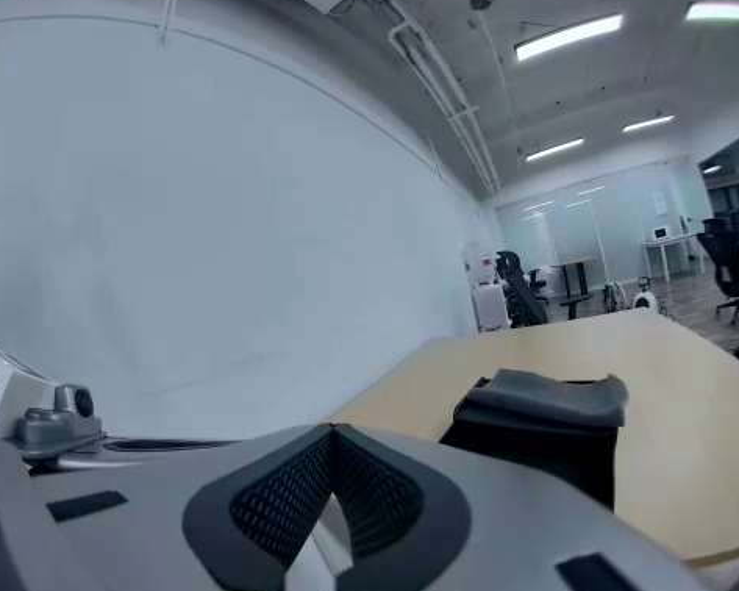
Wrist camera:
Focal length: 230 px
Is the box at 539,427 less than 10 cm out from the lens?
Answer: No
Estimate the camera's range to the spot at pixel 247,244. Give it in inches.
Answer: It's 21 in away.
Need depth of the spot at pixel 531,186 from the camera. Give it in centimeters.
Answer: Estimated at 356 cm.
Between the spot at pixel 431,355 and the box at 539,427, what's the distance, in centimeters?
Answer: Approximately 68 cm.
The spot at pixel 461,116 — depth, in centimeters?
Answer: Maybe 204 cm.
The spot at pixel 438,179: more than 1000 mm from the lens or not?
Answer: Yes
